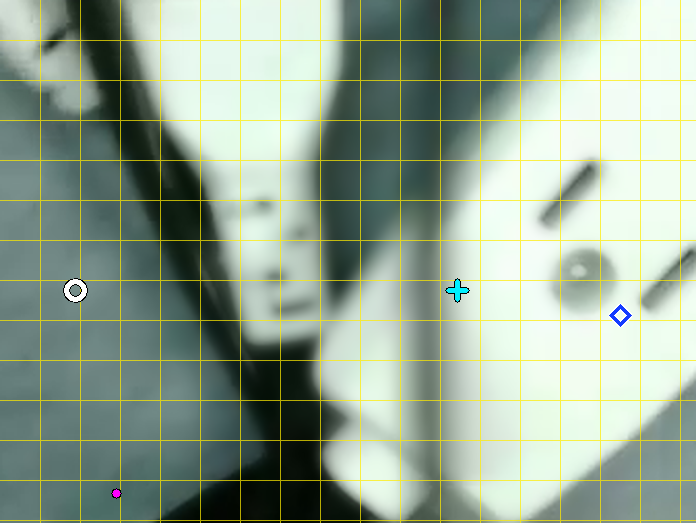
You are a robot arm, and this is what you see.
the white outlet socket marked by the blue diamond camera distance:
10cm
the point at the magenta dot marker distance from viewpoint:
11cm
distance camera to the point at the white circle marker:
10cm
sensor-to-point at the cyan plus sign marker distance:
9cm
